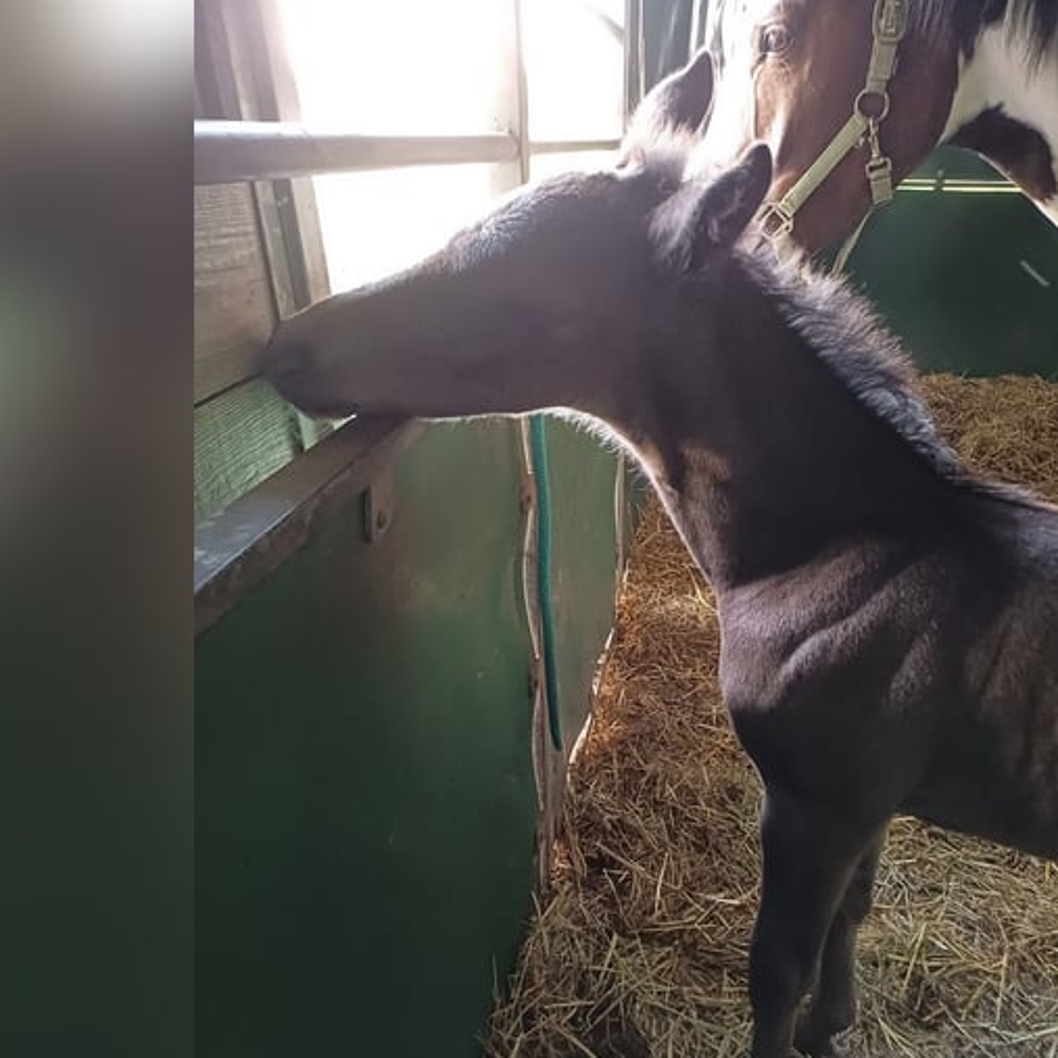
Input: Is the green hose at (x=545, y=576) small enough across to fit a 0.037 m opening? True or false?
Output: True
